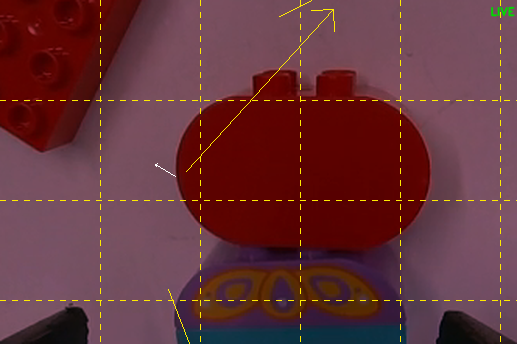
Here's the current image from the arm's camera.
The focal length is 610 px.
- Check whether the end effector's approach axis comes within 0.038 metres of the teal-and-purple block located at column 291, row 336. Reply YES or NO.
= YES
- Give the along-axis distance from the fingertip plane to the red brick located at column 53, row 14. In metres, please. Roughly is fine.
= 0.06
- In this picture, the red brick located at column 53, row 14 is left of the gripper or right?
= left
